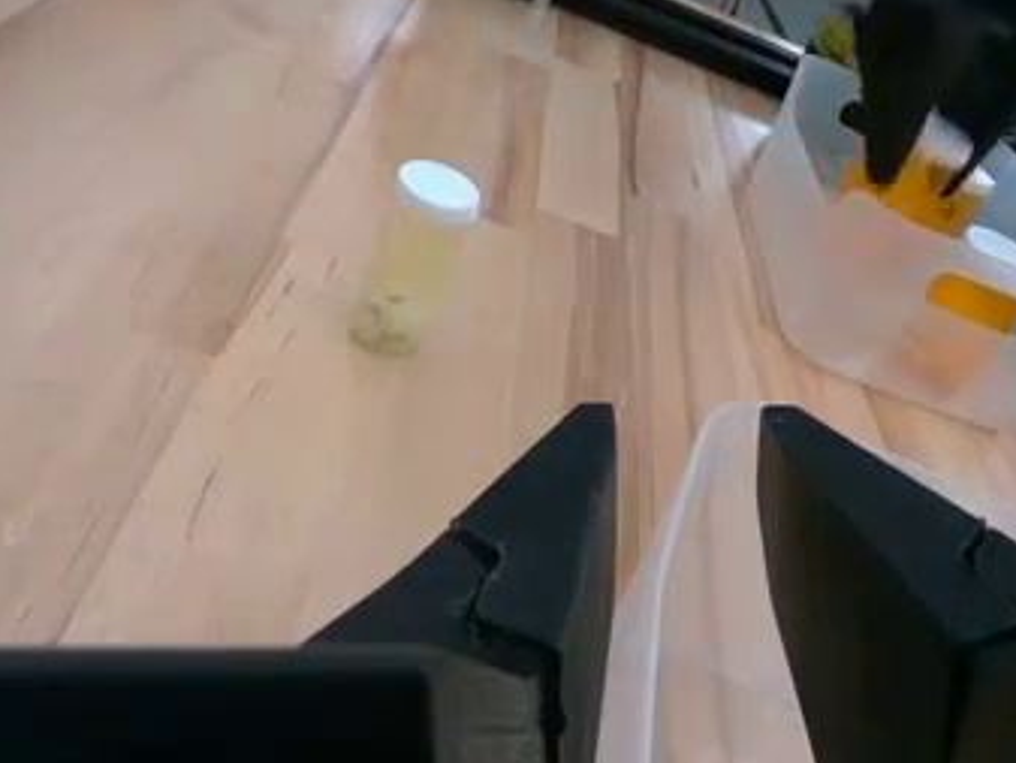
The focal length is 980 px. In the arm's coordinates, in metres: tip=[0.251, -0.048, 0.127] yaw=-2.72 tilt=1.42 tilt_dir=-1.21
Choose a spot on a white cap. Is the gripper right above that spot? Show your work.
White cap: at (1008, 257)
Going straight down, the gripper lands: below the image
Gap right in the image ~ 0.206 m
Gap up in the image ~ 0.289 m
Image right, in the arm's axes = (cos(yaw), sin(yaw)) = (cos(-2.72), sin(-2.72)) = (-0.912, -0.409)
Image up, in the arm's axes = (-sin(yaw), cos(yaw)) = (0.409, -0.912)
Move = gap right * image right + gap up * image up = 0.206 * (-0.912, -0.409) + 0.289 * (0.409, -0.912) = (-0.070, -0.348) m
Goal = tip + move = (0.251, -0.048) + (-0.070, -0.348) = (0.181, -0.396) m
Distance to move = sqrt((-0.070)**2 + (-0.348)**2) = 0.355 m
Lined up (within 0.02 m)? 0.355 >= 0.02, so no
